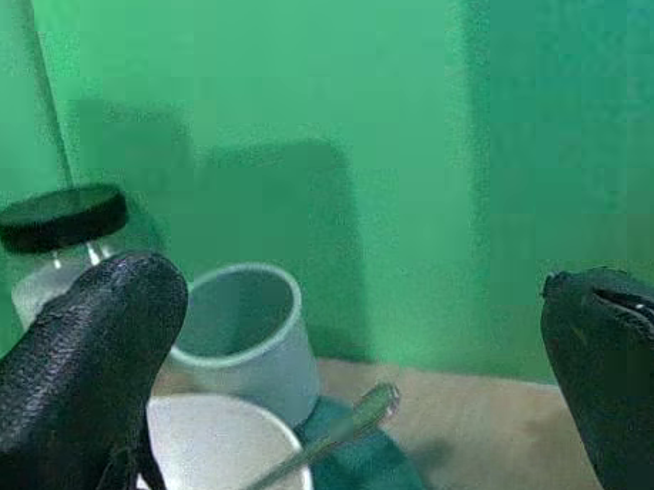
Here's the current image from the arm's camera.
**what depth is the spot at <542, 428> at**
about 37.2 cm

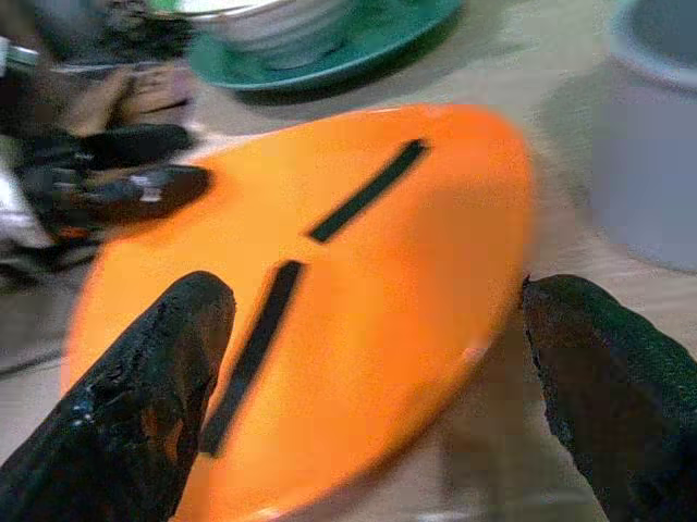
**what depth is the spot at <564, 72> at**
about 25.3 cm

